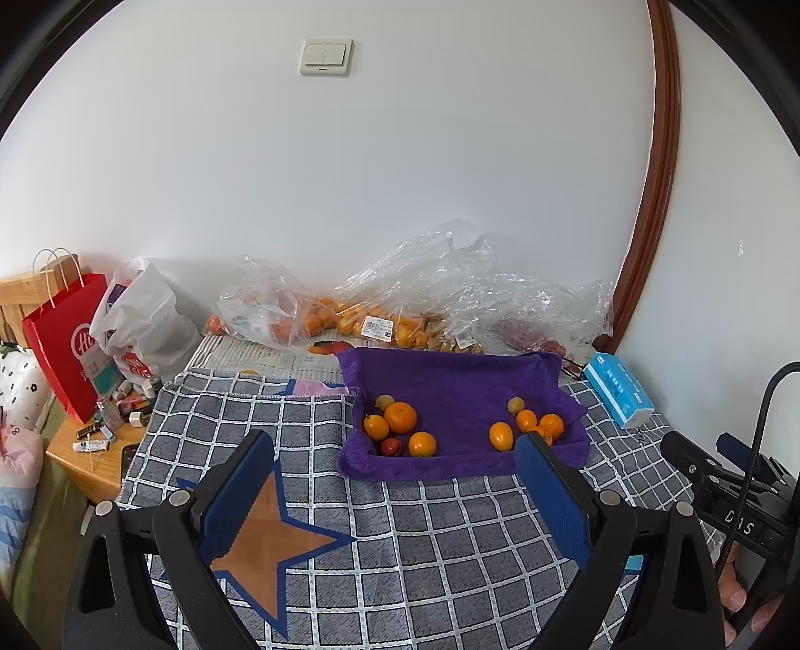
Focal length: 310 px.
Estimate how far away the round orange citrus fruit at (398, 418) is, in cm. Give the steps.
Real span ≈ 3.7 cm
Edge pixels: (388, 424), (415, 410)
Apparent span = √((415 - 388)² + (424 - 410)²) = 30 px
Depth = focal length × real span / apparent span = 310 × 3.7 / 30 = 38.2 cm
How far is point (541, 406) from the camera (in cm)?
46.0
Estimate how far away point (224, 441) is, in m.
0.324
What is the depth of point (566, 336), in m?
0.610
